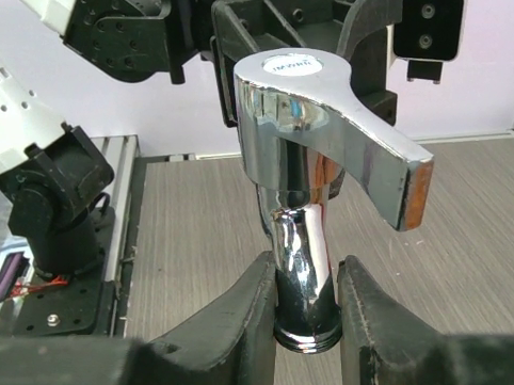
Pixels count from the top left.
Which way is the silver faucet from the fingertips, left or right, and how far in cm? 0.2 cm right
